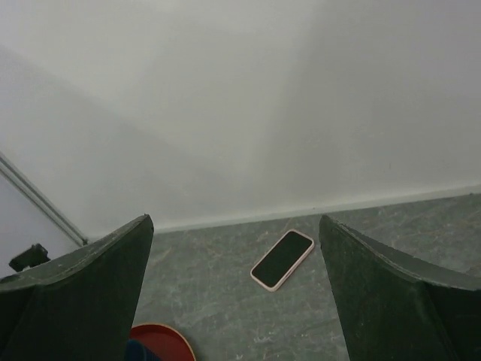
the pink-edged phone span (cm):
15.2
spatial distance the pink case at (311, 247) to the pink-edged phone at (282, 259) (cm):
6.8
